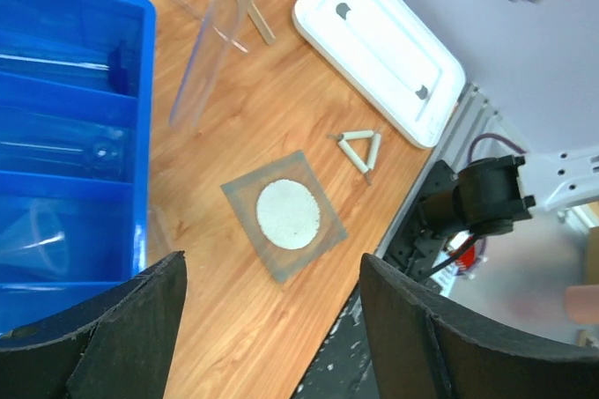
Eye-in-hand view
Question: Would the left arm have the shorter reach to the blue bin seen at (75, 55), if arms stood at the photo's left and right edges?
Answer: yes

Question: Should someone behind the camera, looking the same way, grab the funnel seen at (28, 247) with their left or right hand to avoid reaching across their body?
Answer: left

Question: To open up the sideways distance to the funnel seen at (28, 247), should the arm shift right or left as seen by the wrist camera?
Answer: right

